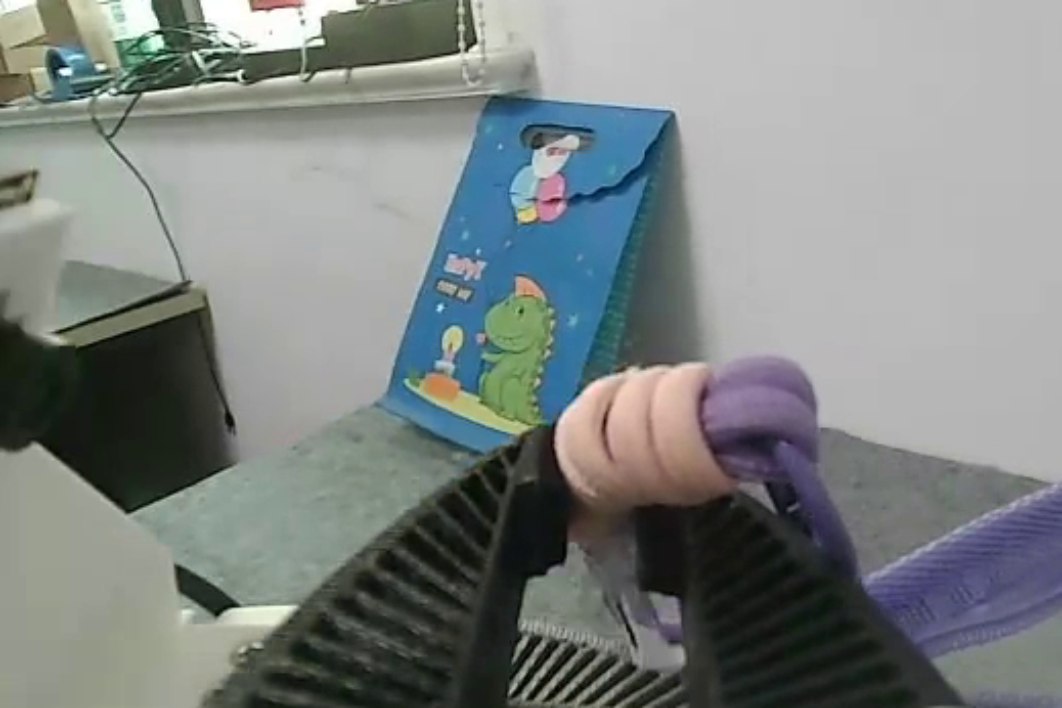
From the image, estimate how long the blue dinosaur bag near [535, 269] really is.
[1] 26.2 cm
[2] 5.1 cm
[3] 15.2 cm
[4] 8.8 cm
1
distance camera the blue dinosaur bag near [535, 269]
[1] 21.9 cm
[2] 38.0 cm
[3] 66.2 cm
3
